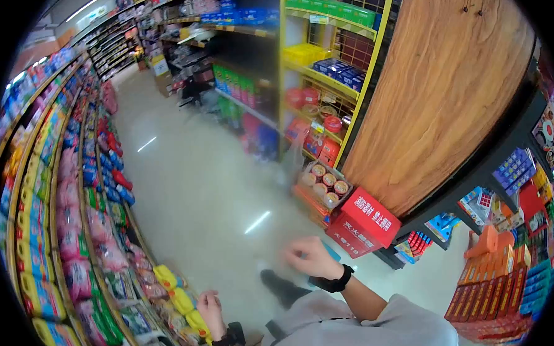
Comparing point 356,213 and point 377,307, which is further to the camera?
point 356,213

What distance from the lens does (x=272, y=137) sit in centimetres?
152.2

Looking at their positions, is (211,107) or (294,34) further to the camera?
(211,107)

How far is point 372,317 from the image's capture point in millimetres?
302

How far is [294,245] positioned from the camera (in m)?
0.347

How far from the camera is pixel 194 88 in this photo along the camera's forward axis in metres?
2.073

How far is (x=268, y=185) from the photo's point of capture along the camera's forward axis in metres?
1.702

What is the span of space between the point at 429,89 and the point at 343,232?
100.9cm

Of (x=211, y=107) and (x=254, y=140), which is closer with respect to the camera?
(x=254, y=140)

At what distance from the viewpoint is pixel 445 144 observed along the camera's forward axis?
525 mm

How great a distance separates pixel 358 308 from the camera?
1.075ft

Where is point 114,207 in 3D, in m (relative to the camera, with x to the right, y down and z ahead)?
(-1.536, 0.310, 1.279)

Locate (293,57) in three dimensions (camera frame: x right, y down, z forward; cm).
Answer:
(8.1, -58.8, 84.1)

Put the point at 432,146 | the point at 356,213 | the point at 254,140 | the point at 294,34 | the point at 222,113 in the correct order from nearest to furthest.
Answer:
the point at 432,146, the point at 294,34, the point at 356,213, the point at 254,140, the point at 222,113

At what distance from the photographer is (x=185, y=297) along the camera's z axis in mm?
963

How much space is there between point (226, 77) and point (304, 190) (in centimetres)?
119.4

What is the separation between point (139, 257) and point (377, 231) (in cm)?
164.8

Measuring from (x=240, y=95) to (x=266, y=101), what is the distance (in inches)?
13.64

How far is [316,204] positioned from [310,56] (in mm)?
903

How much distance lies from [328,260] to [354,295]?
0.447 feet

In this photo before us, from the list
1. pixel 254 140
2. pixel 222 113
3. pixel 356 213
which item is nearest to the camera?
pixel 356 213

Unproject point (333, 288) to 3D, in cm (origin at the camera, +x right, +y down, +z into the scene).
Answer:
(11.6, 23.8, 32.9)

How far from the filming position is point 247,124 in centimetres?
174.6
